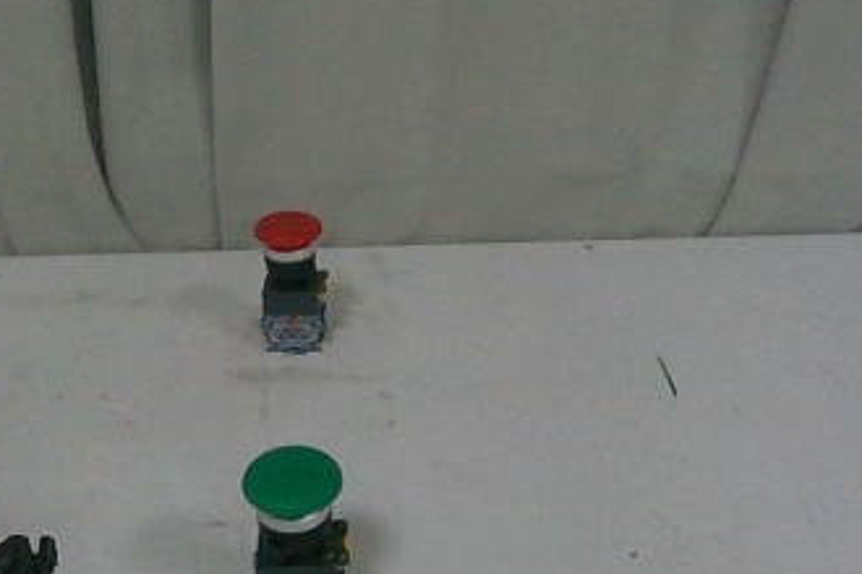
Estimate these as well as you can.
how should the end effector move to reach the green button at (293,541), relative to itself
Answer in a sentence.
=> It's 28mm to the left, 203mm down and 220mm forward.
